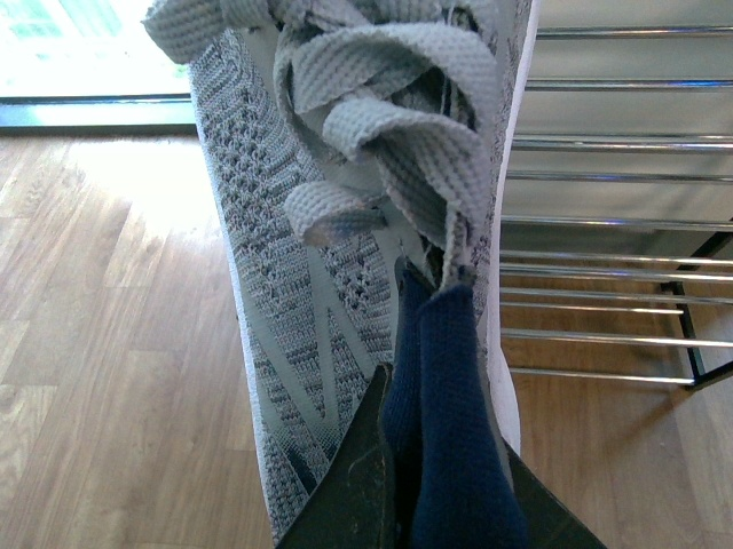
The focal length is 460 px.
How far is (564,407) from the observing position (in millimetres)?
613

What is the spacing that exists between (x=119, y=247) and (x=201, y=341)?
10.42 inches

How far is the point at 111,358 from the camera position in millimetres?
700

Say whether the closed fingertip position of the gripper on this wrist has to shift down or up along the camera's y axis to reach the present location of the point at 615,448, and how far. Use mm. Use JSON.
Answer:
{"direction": "down", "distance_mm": 194}

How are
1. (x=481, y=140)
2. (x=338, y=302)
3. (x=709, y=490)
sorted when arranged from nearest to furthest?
(x=481, y=140) < (x=338, y=302) < (x=709, y=490)

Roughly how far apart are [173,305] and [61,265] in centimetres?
24.7

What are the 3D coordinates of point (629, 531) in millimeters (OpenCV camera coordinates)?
(310, 295, 534)

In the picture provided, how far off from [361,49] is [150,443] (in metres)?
0.69

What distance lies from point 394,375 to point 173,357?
2.280 ft

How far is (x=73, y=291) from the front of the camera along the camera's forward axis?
0.77m

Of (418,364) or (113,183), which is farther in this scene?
(113,183)

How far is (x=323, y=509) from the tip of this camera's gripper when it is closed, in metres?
0.05

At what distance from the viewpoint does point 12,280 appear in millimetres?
798

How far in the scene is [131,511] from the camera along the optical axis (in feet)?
1.91

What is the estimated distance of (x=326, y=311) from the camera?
10.9 cm

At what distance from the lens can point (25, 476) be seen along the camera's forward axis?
61.6 cm

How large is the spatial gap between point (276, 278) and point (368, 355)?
0.03m

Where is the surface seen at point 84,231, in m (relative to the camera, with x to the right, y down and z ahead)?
(-0.521, -0.092, 0.838)

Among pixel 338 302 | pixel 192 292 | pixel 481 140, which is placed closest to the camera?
pixel 481 140

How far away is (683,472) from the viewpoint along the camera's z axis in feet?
1.85

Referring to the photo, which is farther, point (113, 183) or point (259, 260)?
point (113, 183)

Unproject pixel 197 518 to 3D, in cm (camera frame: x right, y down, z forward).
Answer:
(-21.2, 30.0, 57.1)

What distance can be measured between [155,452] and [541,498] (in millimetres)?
671

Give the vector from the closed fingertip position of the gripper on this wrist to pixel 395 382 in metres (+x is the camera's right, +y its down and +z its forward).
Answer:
(-0.004, -0.006, -0.031)

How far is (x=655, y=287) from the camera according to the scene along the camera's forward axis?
71.6 centimetres

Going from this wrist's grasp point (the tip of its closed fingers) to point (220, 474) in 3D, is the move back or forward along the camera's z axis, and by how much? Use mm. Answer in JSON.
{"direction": "forward", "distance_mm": 494}

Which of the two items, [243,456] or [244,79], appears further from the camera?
[243,456]
